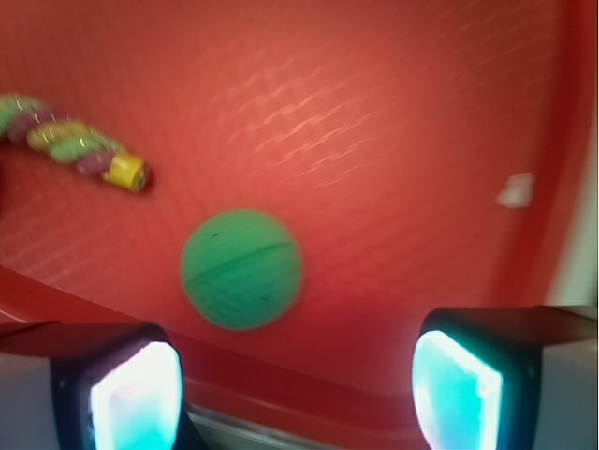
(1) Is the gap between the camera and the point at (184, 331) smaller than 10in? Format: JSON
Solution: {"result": true}
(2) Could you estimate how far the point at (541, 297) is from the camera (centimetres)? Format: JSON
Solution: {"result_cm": 11.3}
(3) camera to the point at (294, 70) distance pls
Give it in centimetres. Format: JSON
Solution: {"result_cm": 12.1}
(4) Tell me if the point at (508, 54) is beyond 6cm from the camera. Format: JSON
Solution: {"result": true}
